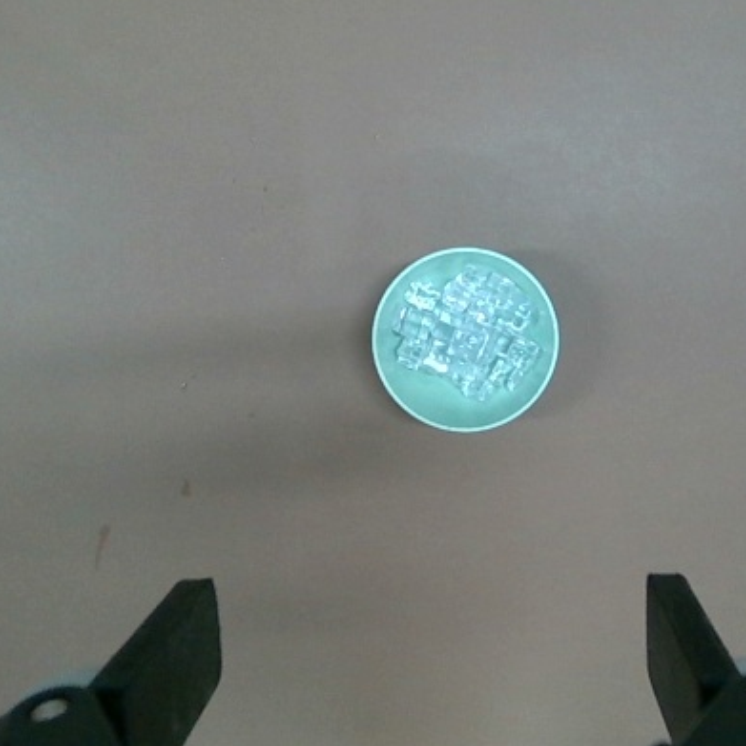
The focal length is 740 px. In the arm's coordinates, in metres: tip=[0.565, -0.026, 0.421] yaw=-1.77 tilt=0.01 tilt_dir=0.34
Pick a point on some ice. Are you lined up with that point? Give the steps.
Ice: at (462, 329)
Going straight down, the gripper lands at: (465, 345)
Error right in the image ≈ -0.003 m
Error up in the image ≈ 0.013 m
Image right, in the arm's axes = (cos(yaw), sin(yaw)) = (cos(-1.77), sin(-1.77)) = (-0.198, -0.980)
Image up, in the arm's axes = (-sin(yaw), cos(yaw)) = (0.980, -0.198)
Move = error right * image right + error up * image up = -0.003 * (-0.198, -0.980) + 0.013 * (0.980, -0.198) = (0.013, 0.000) m
New position = tip + move = (0.565, -0.026) + (0.013, 0.000) = (0.578, -0.026) m
Distance to move = sqrt(0.013^2 + 0.000^2) = 0.013 m
Lined up (within 0.02 m)? 0.013 < 0.02, so yes
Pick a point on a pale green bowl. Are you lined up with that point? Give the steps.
Pale green bowl: at (432, 399)
Going straight down, the gripper lands at: (465, 345)
Error right in the image ≈ -0.027 m
Error up in the image ≈ -0.040 m
Image right, in the arm's axes = (cos(yaw), sin(yaw)) = (cos(-1.77), sin(-1.77)) = (-0.198, -0.980)
Image up, in the arm's axes = (-sin(yaw), cos(yaw)) = (0.980, -0.198)
Move = error right * image right + error up * image up = -0.027 * (-0.198, -0.980) + (-0.040) * (0.980, -0.198) = (-0.034, 0.034) m
New position = tip + move = (0.565, -0.026) + (-0.034, 0.034) = (0.531, 0.008) m
Distance to move = sqrt((-0.034)^2 + 0.034^2) = 0.048 m
Lined up (within 0.02 m)? 0.048 >= 0.02, so no
